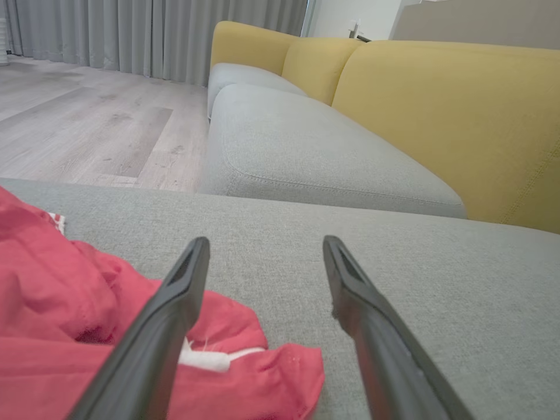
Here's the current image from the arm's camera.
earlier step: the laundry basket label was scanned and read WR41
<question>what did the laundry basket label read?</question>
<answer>it read WR41</answer>
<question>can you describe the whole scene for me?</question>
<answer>the gripper is over a grey sofa seat with a crumpled red cloth lying on the left. the sofa continues into the background with yellow backs, and there's a pale wood-look floor and grey curtains behind it.</answer>
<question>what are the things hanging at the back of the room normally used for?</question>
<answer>curtains are used to cover windows and block out light.</answer>
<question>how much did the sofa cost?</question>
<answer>can't tell from the photo</answer>
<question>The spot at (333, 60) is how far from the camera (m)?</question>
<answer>1.531</answer>
